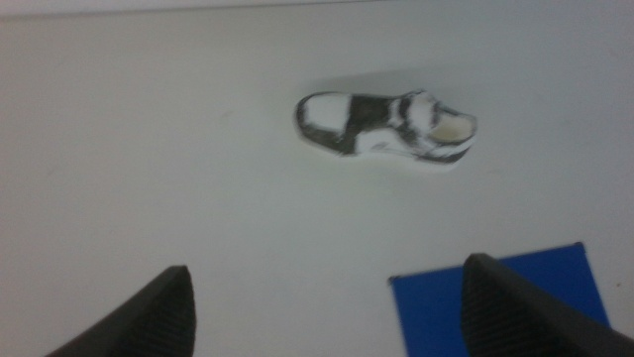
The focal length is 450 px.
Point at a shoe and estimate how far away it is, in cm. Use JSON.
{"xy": [386, 126], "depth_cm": 38.6}
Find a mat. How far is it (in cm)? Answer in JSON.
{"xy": [430, 313], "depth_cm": 39.1}
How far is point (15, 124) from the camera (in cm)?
39.0
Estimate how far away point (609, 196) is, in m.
0.466
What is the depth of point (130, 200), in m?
0.382
